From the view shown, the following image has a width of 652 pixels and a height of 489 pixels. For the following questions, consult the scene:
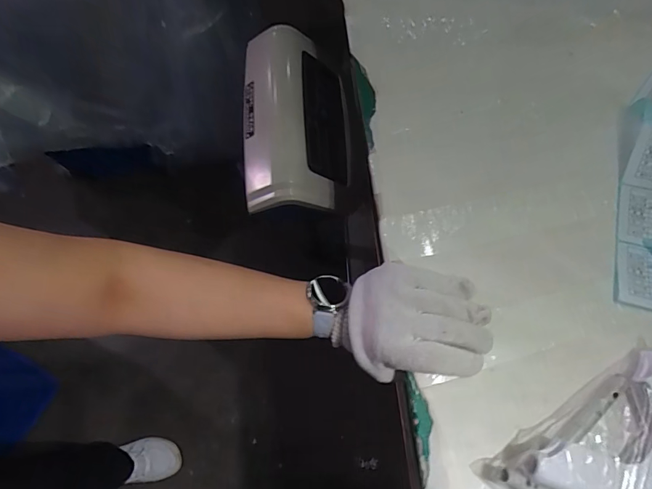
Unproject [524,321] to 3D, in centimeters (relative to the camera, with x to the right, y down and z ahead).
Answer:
(17.7, 6.9, 36.3)

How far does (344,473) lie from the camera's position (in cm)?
101.6

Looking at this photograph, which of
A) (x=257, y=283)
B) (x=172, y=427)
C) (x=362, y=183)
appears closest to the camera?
(x=257, y=283)

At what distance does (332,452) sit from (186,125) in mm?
863

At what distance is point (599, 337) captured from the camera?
14.13 inches

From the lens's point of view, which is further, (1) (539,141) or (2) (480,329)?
(1) (539,141)

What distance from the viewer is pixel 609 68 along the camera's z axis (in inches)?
16.88

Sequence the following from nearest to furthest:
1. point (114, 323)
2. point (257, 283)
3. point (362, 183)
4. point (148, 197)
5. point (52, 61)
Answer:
point (114, 323), point (257, 283), point (52, 61), point (362, 183), point (148, 197)

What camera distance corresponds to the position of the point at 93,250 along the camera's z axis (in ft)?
1.019

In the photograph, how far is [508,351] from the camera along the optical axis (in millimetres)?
356

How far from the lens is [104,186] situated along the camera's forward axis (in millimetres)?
1173

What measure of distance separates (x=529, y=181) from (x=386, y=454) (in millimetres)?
838

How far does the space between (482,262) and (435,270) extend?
1.83 inches

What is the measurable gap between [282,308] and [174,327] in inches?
3.77

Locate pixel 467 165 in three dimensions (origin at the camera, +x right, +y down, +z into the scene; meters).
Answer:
(0.146, -0.082, 0.418)

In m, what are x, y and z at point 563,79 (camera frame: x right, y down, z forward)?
(0.256, -0.178, 0.437)

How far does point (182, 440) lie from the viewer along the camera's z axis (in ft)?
3.447

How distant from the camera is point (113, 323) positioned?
0.326m

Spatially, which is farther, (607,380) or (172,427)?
(172,427)

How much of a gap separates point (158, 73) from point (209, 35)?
0.484 ft

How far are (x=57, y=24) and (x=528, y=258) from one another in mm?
797

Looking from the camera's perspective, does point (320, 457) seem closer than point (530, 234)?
No

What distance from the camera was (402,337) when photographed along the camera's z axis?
1.107 feet
